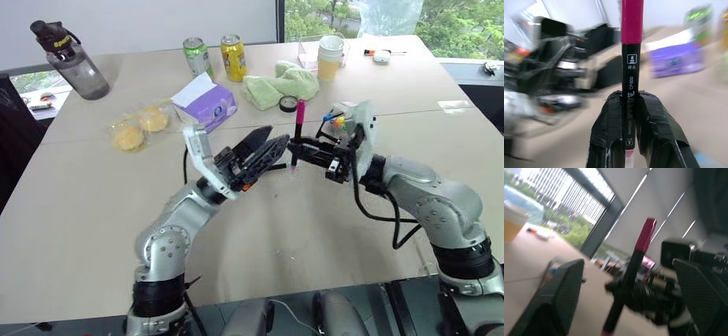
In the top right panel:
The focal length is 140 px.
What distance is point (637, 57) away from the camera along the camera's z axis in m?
0.077

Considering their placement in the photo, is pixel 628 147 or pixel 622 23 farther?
pixel 628 147

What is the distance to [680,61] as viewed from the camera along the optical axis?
13.11 inches

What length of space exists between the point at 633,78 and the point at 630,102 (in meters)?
0.016

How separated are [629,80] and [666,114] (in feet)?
0.091

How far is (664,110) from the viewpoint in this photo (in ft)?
0.229

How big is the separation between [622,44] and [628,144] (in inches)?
2.79

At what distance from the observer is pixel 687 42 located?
338mm

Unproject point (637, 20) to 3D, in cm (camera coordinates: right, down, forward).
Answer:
(1.2, -3.2, 7.0)

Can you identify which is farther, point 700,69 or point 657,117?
point 700,69

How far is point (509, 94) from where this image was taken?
0.188 m

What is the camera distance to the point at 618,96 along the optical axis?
88mm

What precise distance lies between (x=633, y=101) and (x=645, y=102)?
0.012 meters

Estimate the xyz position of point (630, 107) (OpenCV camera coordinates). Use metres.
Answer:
(0.010, 0.015, 0.087)

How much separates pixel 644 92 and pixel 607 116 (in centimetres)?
3.4

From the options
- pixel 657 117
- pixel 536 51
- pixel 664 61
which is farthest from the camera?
pixel 664 61

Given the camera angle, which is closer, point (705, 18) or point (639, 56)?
point (639, 56)

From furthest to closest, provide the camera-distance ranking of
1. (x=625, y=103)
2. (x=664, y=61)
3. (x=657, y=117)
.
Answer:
(x=664, y=61) > (x=625, y=103) > (x=657, y=117)

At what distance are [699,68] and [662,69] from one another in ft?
0.289

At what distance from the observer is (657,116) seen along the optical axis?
0.209ft

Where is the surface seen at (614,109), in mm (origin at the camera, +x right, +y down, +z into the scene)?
(0, 13, 72)

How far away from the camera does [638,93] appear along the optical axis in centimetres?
8.6

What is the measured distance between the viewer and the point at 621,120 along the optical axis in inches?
2.48
